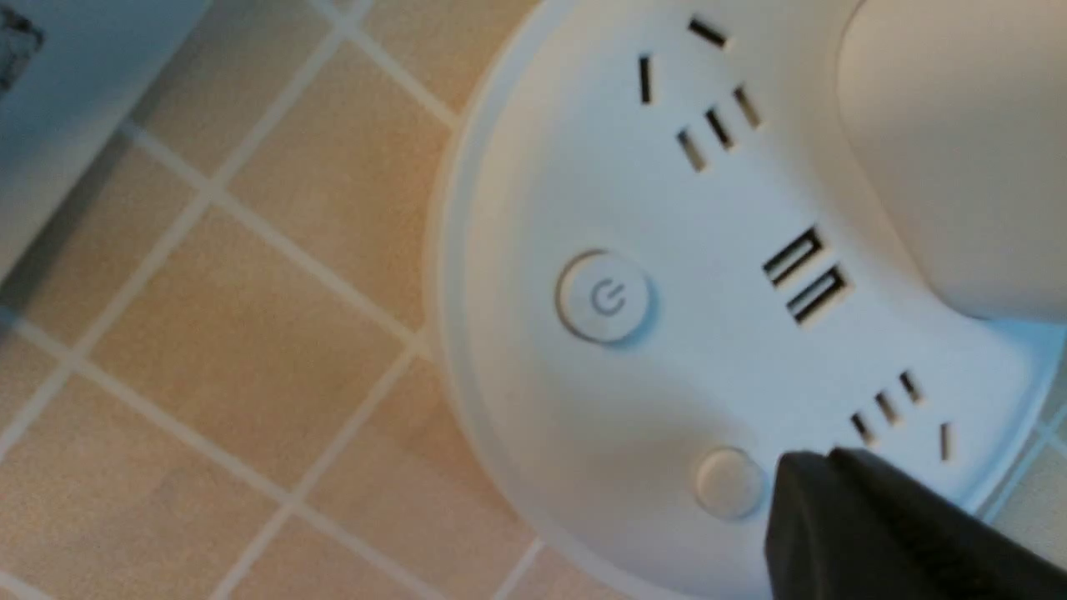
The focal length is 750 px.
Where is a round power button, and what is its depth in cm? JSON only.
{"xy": [602, 294], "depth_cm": 12.5}
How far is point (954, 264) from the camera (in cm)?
12.9
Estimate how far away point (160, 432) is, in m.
0.140
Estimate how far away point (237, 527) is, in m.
0.145
